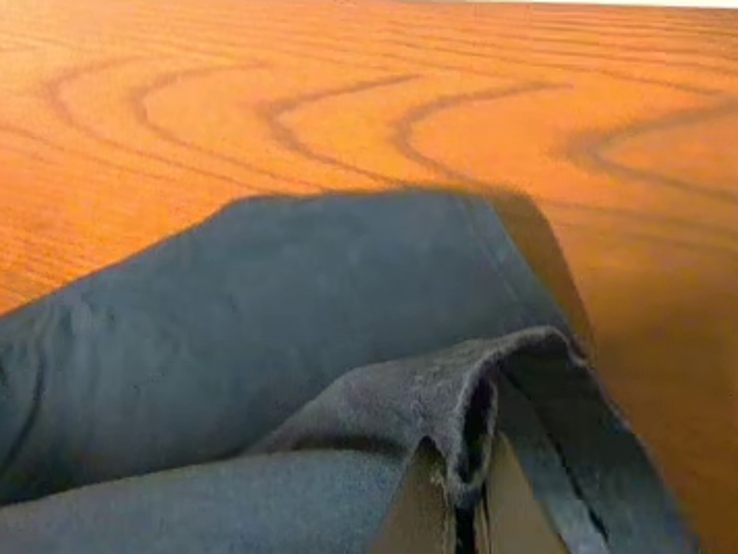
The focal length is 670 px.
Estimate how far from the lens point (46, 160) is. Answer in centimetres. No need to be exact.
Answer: 48 cm
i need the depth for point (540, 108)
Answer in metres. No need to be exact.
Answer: 0.35 m
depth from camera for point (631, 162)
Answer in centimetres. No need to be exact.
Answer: 32 cm
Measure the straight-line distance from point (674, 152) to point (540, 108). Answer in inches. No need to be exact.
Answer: 3 in
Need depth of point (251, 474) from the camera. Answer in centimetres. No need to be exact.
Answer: 29 cm
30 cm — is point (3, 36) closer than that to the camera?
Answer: no
